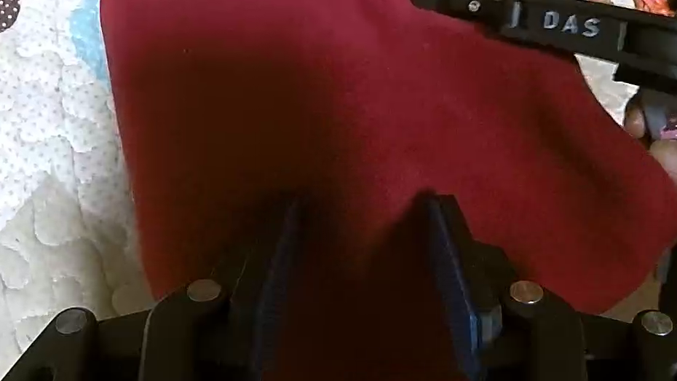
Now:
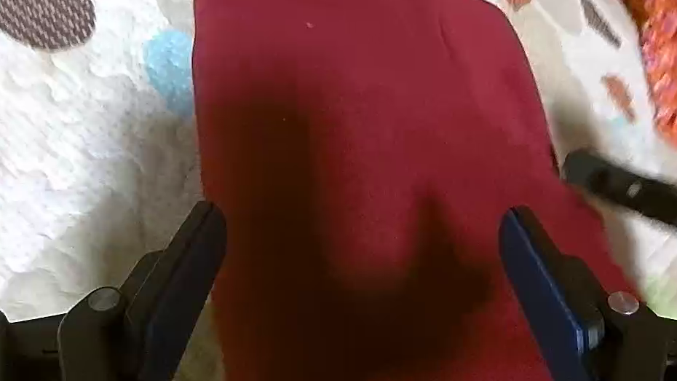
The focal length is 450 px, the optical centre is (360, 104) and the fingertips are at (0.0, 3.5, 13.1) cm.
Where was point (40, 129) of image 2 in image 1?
out of view
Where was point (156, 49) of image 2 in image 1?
[81, 18]
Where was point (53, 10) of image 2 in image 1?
out of view
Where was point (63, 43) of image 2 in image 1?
out of view
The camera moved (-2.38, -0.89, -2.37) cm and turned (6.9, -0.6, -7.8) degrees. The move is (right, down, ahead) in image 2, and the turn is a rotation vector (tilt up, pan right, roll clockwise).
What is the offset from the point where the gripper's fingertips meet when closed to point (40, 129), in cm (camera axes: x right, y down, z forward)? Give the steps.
Match in image 1: out of view, so can't triangulate
Depth: about 17.3 cm
Right of the camera: about -15.1 cm
Down from the camera: about 1.2 cm
Offset = (right, down, depth) - fingertips = (-15.1, 1.2, 17.3) - (0.0, 3.5, 13.1) = (-15.1, -2.3, 4.2) cm
If I closed now, would that point be between the fingertips? no
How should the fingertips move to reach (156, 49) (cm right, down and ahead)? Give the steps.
Match in image 1: (81, 18)
Lens distortion: too large to triangulate
Depth: about 22.4 cm
Right of the camera: about -11.0 cm
Down from the camera: about -3.0 cm
Offset = (right, down, depth) - fingertips = (-11.0, -3.0, 22.4) - (0.0, 3.5, 13.1) = (-11.0, -6.5, 9.3) cm
If I closed now, would that point be between the fingertips? no
